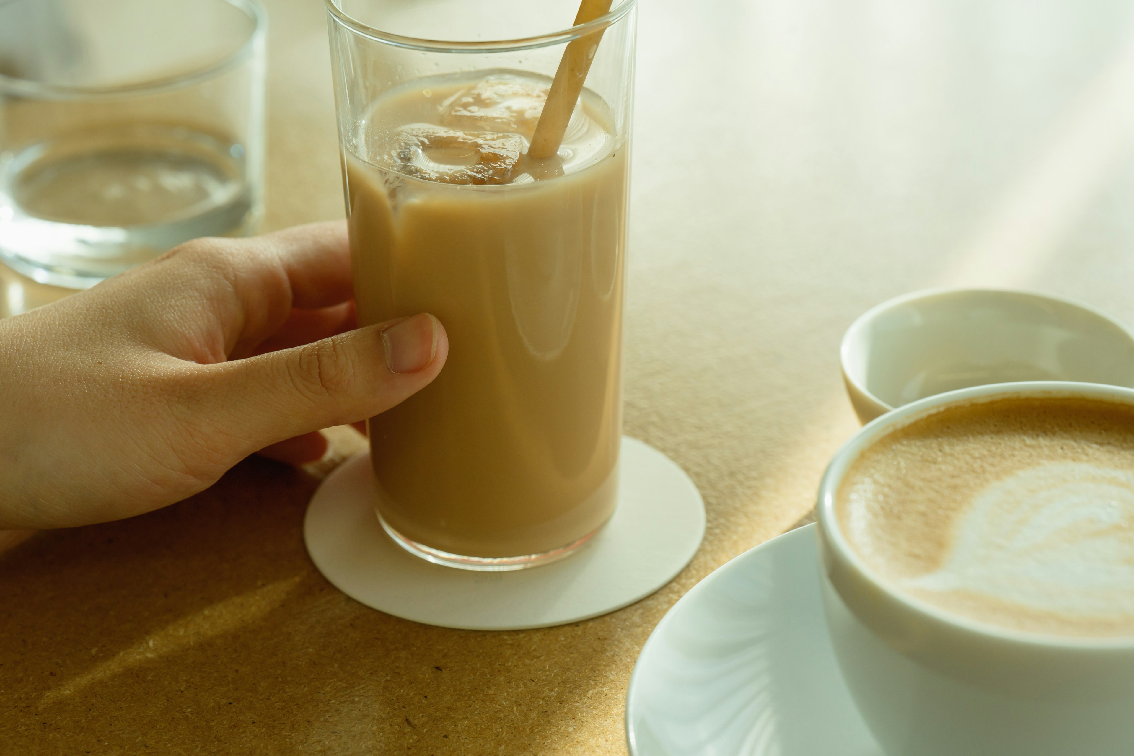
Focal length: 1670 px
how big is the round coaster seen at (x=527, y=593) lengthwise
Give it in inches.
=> 3.7 in.
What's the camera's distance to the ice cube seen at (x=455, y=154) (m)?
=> 0.368 m.
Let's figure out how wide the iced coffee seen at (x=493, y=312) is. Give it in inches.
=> 2.3 in.
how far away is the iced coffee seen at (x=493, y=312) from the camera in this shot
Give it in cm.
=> 37.7 cm.
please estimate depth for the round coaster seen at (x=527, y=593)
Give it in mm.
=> 404 mm.
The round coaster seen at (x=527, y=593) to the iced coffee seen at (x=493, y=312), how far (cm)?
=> 7.2 cm.
